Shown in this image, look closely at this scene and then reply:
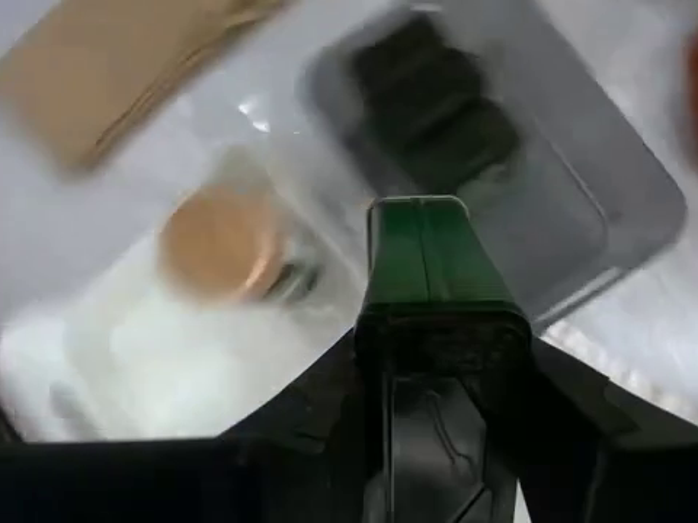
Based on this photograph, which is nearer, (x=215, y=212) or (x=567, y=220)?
(x=215, y=212)

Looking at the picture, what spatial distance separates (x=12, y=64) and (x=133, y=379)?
0.865 feet

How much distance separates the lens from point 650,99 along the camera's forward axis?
0.315 metres

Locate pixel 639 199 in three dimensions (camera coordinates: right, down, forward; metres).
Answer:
(0.202, -0.043, 0.308)

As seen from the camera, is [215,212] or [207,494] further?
[215,212]

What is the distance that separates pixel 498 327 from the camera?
0.077m

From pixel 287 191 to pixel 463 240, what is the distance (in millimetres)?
260

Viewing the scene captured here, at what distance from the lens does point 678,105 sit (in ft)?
1.019

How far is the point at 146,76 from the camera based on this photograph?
37.6 cm

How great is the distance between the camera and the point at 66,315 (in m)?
0.374

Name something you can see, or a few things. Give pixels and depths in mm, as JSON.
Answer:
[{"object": "dark green rectangular tin", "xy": [422, 249], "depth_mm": 106}]

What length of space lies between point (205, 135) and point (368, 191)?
0.135 m

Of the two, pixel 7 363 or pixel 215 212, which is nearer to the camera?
pixel 215 212

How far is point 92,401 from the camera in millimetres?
331

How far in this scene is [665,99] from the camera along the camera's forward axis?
1.027 ft

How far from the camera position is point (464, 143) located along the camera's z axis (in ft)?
0.815

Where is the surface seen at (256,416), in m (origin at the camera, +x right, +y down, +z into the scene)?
(-0.013, 0.022, 0.067)

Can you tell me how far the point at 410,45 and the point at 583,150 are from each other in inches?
5.89
